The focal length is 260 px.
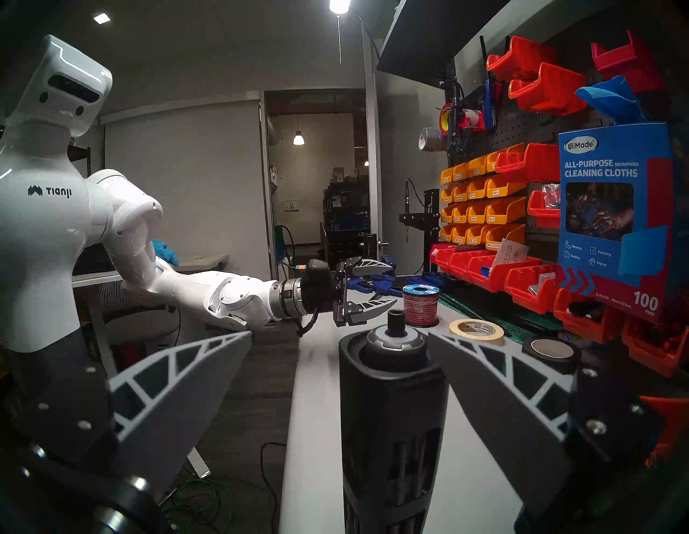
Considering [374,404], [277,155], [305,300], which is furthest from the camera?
[277,155]

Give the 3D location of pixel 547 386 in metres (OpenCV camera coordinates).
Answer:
(0.054, 0.032, 0.059)

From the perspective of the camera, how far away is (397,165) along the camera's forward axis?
75.89 inches

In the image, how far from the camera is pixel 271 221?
8.574ft

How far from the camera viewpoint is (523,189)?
68.0cm

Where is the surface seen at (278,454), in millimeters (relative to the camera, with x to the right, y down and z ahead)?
(-329, 1020, 1297)

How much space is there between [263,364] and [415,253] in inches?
61.30

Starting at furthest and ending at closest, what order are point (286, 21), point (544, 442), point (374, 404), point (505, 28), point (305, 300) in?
point (286, 21) > point (505, 28) > point (305, 300) > point (374, 404) > point (544, 442)

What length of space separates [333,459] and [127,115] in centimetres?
338.9

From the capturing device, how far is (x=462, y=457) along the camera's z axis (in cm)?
26.9

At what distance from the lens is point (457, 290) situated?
0.89m

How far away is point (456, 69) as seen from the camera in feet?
3.52

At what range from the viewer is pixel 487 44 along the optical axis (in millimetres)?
836

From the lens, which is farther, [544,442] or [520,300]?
[520,300]

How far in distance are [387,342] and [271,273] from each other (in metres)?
2.65

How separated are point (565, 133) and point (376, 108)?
148.5 centimetres

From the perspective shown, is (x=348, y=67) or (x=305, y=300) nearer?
(x=305, y=300)

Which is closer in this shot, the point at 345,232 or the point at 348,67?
the point at 348,67

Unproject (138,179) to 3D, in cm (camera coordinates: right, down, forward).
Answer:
(-206.8, -87.5, 241.3)

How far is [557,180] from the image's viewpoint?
1.665ft

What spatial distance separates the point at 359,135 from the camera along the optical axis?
408.1 cm

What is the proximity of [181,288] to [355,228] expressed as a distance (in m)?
3.73

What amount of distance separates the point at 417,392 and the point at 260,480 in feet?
4.86
